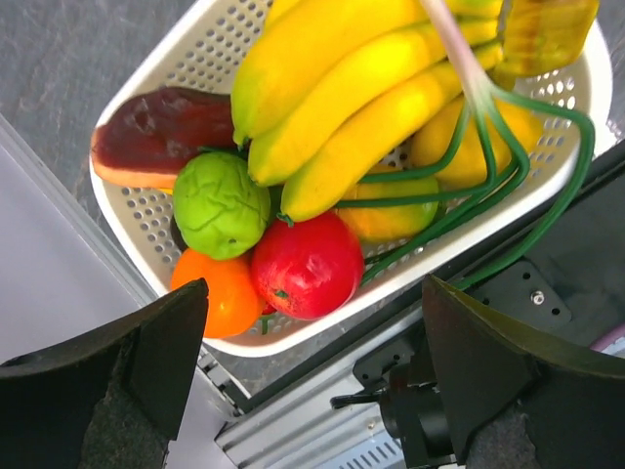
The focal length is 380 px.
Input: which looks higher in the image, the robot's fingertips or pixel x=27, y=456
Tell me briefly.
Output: In the image, the robot's fingertips appear higher than pixel x=27, y=456.
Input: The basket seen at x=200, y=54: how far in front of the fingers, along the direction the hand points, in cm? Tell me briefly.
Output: Around 21.5 centimeters forward.
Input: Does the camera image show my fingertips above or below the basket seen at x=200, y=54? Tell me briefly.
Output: In the camera image, the fingertips are below the basket seen at x=200, y=54.
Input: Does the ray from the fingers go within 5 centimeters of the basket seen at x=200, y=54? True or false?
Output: false
